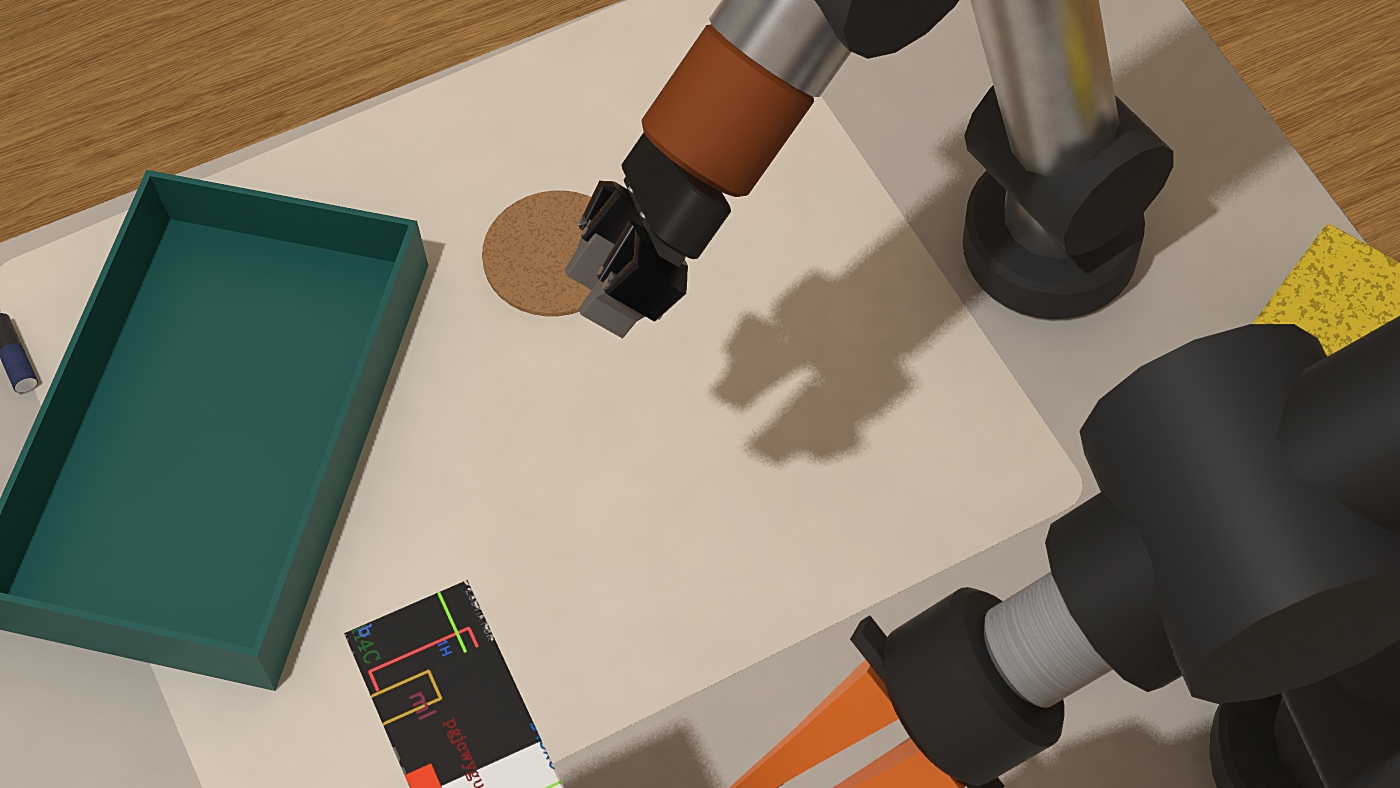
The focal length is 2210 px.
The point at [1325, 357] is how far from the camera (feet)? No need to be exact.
3 ft
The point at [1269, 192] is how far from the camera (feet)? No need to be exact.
4 ft
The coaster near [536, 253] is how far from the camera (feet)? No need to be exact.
4 ft
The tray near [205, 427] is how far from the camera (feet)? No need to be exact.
4 ft
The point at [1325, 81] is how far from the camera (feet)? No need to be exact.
8 ft
